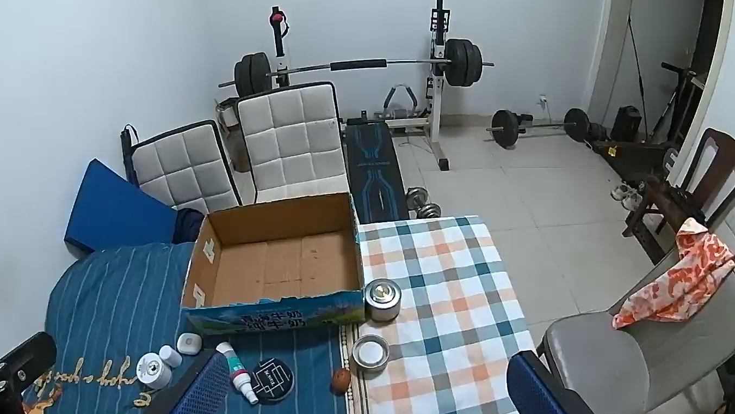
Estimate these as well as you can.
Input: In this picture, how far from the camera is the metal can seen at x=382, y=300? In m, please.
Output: 0.61 m from the camera.
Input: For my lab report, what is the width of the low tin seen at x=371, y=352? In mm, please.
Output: It's about 66 mm across.
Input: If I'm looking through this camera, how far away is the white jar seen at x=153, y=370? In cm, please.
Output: Somewhere near 53 cm.
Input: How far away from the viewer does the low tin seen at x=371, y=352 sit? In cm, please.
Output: Somewhere near 57 cm.
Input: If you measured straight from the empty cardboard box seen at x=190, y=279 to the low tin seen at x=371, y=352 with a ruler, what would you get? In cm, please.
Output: That's roughly 37 cm.
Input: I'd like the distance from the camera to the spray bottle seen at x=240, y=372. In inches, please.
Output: Roughly 21 in.
